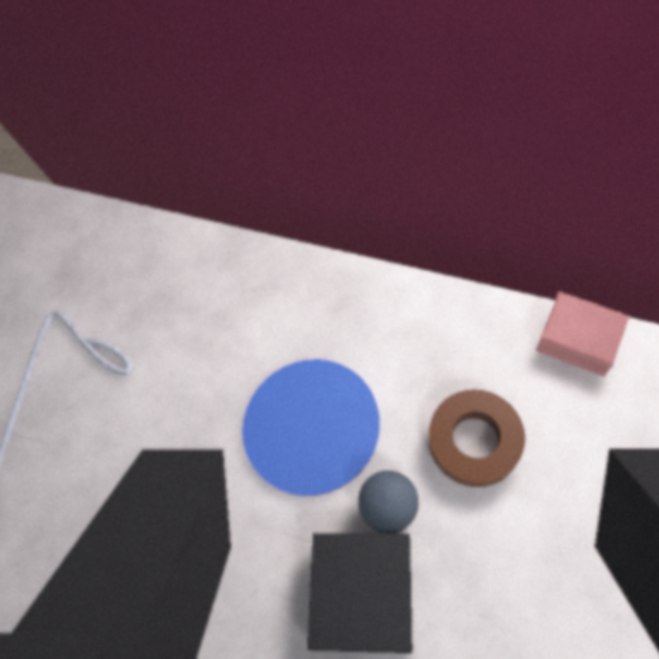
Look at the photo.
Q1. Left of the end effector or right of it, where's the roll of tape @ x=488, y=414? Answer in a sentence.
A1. With the gripper as reference, the roll of tape @ x=488, y=414 sits to the right.

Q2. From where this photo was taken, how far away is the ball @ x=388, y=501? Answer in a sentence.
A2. The distance from the camera to the ball @ x=388, y=501 comes out to 34.7 cm.

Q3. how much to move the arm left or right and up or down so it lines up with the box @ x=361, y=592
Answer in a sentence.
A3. Centering the claw on the box @ x=361, y=592 means moving it 0.6 cm to the left and 19.3 cm down.

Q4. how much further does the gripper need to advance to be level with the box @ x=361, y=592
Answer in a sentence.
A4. The forward offset of the box @ x=361, y=592 from the gripper's fingertips along the approach axis is 18.9 cm.

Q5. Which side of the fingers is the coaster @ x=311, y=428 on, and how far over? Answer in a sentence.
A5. Measured sideways from the fingers, the position of the coaster @ x=311, y=428 is 4.1 cm to the left.

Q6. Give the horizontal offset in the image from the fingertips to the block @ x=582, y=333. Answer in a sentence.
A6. Relative to the jaws, the side-to-side position of the block @ x=582, y=333 is 15.1 cm to the right.

